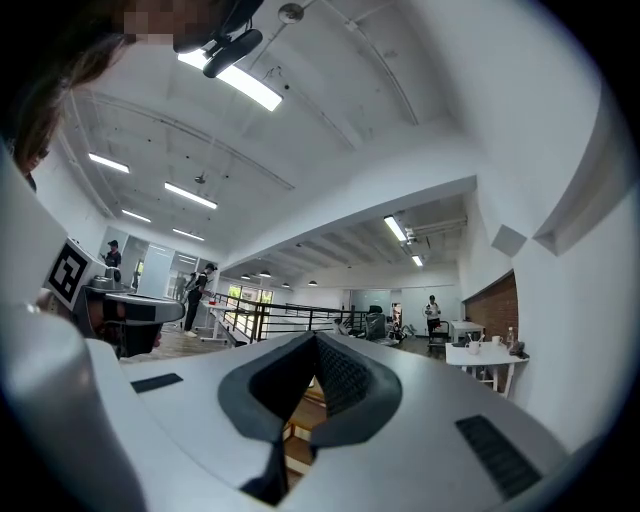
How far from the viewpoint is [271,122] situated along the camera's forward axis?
1.674 metres

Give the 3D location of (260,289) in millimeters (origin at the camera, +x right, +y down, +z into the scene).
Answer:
(-2256, 1228, 5851)

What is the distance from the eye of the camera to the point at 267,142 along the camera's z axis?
79.03 inches

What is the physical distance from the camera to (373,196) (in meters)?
1.494

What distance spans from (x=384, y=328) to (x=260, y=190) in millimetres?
4266

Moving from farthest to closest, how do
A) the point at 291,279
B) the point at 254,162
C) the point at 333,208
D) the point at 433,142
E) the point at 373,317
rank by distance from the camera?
1. the point at 291,279
2. the point at 373,317
3. the point at 254,162
4. the point at 333,208
5. the point at 433,142

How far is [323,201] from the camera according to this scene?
6.900ft

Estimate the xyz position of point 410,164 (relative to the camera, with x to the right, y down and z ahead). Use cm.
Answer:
(96.1, -96.8, 124.6)

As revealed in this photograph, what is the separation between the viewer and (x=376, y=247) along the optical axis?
5.173 m

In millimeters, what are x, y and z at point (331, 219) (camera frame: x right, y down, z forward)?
(192, -502, 1867)

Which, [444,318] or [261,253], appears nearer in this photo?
[261,253]

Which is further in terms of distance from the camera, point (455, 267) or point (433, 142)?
point (455, 267)

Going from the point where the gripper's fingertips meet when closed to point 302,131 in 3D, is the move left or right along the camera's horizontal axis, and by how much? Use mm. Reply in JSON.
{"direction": "left", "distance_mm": 192}

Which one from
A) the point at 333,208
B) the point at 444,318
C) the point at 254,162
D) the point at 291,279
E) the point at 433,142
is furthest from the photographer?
the point at 291,279

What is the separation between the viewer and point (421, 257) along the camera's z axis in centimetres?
459.1

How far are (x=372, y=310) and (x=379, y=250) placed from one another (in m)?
2.743

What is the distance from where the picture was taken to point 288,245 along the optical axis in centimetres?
277.3

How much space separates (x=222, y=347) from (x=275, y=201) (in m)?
3.388

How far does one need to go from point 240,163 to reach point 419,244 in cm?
460.1

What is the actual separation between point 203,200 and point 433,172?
12.322 ft

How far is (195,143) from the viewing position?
1973 millimetres

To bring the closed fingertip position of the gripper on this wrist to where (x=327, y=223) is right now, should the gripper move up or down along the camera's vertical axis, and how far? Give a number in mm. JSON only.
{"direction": "up", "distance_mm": 513}

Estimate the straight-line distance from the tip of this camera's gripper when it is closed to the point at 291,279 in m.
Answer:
6.426

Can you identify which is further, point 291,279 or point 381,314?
point 291,279

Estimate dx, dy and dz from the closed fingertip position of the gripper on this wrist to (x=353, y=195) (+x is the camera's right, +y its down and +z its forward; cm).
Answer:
(45.5, -82.0, 160.2)

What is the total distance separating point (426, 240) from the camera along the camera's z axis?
3.300 meters

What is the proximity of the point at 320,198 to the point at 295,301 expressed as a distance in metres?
4.671
